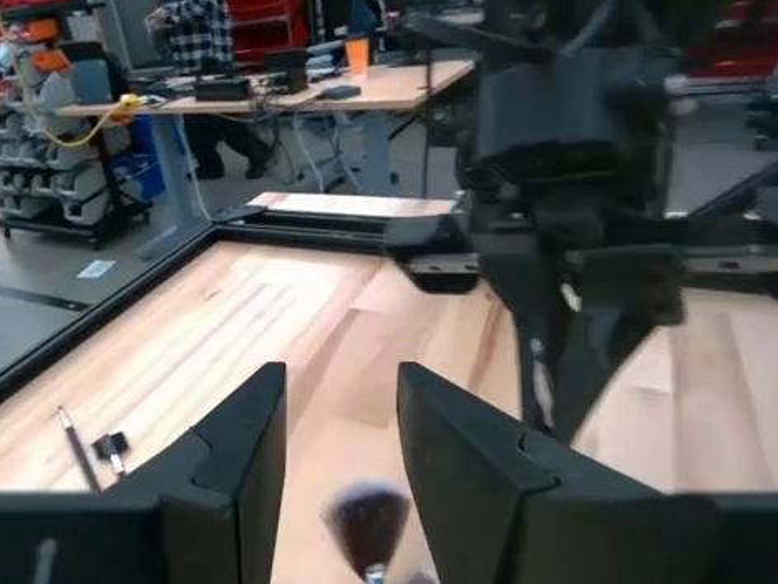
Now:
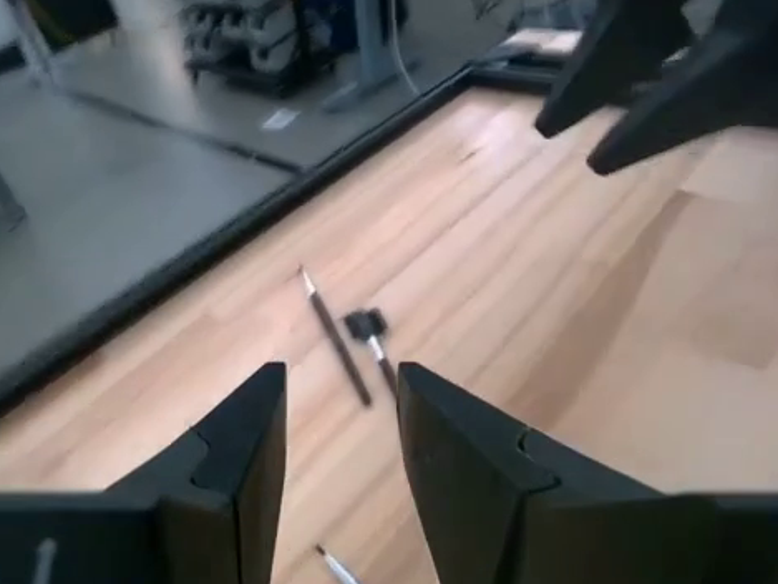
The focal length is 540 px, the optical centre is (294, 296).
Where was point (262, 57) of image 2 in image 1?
[75, 212]
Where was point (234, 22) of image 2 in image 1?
[44, 182]
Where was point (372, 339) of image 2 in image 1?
[114, 457]
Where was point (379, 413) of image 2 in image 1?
hidden
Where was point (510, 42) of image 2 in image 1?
[249, 204]
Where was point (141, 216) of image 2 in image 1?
out of view
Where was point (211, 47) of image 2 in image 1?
[23, 205]
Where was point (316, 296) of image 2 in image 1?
[71, 429]
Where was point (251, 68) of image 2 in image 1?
[65, 223]
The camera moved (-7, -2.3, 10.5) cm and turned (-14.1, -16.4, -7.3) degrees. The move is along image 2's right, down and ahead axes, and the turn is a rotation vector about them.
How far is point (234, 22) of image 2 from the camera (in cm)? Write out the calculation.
In image 1: (44, 182)
Lens distortion: small
Without the rotation = (44, 182) rotated by (14.1, 16.4, 7.3) degrees = (225, 26)
Shift in x = 225 - 234 = -9 px, too small to triangulate
Estimated depth: about 292.3 cm
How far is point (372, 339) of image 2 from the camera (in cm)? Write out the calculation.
In image 1: (114, 457)
Lens distortion: small
Without the rotation = (114, 457) rotated by (14.1, 16.4, 7.3) degrees = (270, 302)
Shift in x = 270 - 372 = -102 px
Pixels from centre = 270 - 294 = -24 px
Depth = (focal length * move right - pixels from centre * move ahead) / shift = (540 * (-7) - (-24) * 10.5) / (-102) = (-3780 - (-252)) / (-102) = -3528 / (-102) = 34.6 cm
